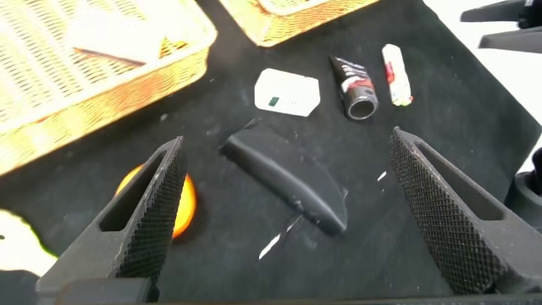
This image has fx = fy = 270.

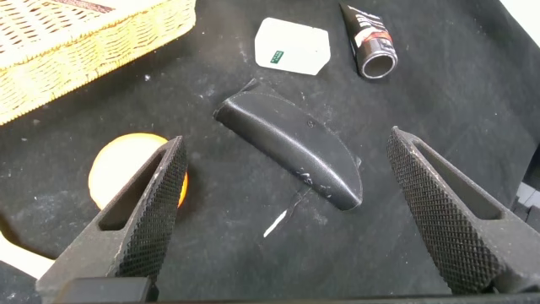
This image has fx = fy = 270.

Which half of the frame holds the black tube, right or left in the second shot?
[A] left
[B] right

B

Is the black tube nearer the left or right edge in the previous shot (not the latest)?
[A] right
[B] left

A

